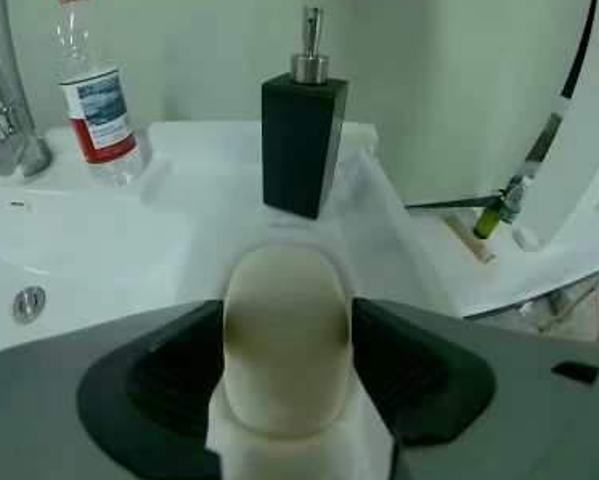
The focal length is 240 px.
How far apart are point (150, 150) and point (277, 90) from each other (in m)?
0.221

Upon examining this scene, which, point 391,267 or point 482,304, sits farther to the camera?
point 482,304

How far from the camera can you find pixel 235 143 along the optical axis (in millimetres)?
295

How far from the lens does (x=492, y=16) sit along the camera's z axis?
0.304m

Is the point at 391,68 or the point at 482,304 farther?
the point at 482,304

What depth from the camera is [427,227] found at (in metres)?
0.749

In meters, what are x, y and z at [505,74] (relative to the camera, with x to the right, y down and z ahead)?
(0.525, -0.381, 0.406)

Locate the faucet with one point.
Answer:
(24, 150)

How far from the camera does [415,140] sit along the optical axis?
53.6 cm

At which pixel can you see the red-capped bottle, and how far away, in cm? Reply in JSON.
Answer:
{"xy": [93, 92], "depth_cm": 16.3}

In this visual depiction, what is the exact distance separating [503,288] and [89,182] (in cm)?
99.1

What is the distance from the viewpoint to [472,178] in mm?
658

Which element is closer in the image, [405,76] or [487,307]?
[405,76]

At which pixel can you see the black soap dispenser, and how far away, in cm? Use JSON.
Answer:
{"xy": [304, 138], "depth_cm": 18.8}

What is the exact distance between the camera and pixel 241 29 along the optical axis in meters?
0.324

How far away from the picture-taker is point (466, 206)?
0.765m

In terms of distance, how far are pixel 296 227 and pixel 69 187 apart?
31.1 cm

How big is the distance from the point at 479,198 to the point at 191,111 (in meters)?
0.915

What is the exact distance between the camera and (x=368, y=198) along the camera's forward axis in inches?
10.51

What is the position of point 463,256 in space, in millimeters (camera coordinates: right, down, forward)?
(503, 68, 684)
